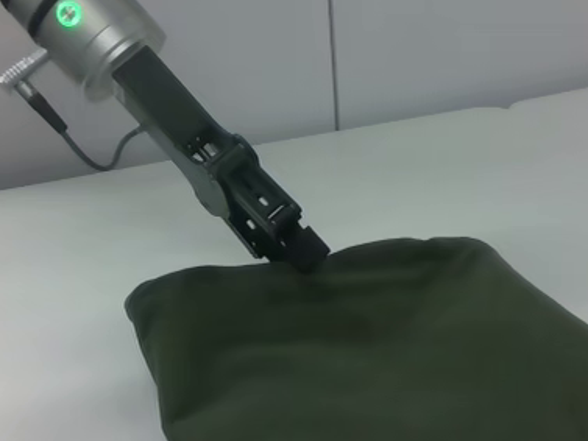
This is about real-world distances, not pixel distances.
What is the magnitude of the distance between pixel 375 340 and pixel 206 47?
0.411m

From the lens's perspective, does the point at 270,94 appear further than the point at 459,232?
Yes

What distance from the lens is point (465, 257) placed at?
1.865 feet

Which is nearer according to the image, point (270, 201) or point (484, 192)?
point (270, 201)

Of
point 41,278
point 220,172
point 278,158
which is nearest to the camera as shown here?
point 220,172

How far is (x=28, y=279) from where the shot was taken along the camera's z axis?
2.031 feet

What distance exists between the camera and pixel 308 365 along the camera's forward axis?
477 mm

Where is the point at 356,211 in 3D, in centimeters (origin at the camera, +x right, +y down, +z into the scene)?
(4.5, -0.7, 68.3)

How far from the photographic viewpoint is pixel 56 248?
665mm

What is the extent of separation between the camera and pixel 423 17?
0.871 m

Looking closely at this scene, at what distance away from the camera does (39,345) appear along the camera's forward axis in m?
0.532

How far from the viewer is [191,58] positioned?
0.824 metres

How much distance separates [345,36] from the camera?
856 millimetres

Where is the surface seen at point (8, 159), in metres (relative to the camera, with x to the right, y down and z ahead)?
(-0.247, -0.053, 0.816)

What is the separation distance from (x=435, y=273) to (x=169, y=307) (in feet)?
0.511

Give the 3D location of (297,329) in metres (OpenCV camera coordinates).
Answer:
(0.002, 0.059, 0.508)

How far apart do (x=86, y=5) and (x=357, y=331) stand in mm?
222

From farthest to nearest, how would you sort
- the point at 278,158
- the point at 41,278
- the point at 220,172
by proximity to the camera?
the point at 278,158, the point at 41,278, the point at 220,172

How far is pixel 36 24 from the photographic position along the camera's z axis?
496 millimetres

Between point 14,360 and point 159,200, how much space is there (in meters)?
0.247

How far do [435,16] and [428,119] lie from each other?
93 mm

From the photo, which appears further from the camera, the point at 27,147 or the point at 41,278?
the point at 27,147
